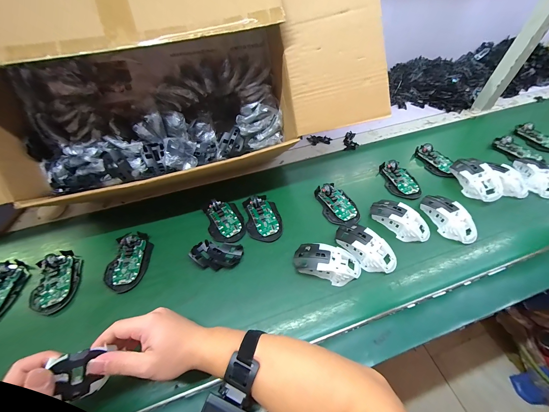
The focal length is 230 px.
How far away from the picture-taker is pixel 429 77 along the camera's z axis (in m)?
0.78

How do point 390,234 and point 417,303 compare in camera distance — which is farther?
point 390,234

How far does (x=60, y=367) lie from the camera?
25.5 centimetres

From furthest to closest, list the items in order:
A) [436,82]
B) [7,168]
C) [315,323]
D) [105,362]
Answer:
[436,82]
[7,168]
[315,323]
[105,362]

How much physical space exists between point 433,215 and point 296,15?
17.88 inches

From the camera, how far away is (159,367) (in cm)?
27.5

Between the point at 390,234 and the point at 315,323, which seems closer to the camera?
the point at 315,323

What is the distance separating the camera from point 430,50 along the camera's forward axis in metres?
0.88

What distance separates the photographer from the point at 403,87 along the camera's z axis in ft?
2.57

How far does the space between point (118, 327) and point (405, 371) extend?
106.5 cm

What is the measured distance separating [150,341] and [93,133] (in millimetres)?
436

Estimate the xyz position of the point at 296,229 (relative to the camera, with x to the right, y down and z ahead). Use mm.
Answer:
(46, 47, 476)

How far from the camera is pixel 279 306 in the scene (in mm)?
383

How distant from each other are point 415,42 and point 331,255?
932 millimetres

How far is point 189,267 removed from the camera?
44.0 cm

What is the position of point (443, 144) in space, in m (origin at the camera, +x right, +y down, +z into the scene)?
(0.465, -0.169, 0.637)

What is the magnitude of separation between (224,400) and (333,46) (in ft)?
1.81

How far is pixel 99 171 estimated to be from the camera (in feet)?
1.61

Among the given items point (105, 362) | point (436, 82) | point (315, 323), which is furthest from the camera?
point (436, 82)

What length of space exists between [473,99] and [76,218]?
46.71 inches

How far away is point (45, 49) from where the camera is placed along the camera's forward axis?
38.4 cm

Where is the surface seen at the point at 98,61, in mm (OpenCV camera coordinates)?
(-350, -288, 462)

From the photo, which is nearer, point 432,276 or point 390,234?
point 432,276
